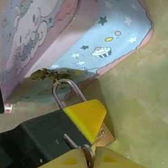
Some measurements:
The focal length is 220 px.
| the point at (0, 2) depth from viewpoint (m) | 0.674 |
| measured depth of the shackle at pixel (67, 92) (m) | 0.264 |
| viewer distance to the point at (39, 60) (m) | 0.180 |
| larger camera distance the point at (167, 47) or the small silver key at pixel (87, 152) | point at (167, 47) |
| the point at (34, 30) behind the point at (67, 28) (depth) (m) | 0.046 |
